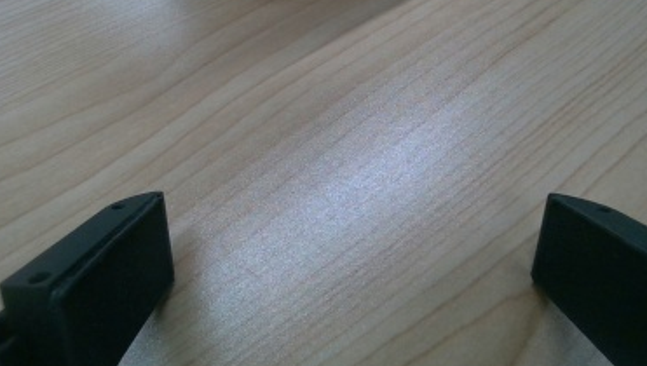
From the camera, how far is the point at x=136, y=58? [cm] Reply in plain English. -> Seen from the camera, the point at x=136, y=58 lies at a depth of 13.0 cm.
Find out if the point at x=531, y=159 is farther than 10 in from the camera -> No.
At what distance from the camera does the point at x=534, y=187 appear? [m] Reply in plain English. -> The point at x=534, y=187 appears at a camera distance of 0.109 m.
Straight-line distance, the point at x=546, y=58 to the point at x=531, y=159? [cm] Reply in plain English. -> The point at x=531, y=159 lies at a distance from the point at x=546, y=58 of about 4.3 cm.
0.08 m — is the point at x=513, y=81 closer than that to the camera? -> No.
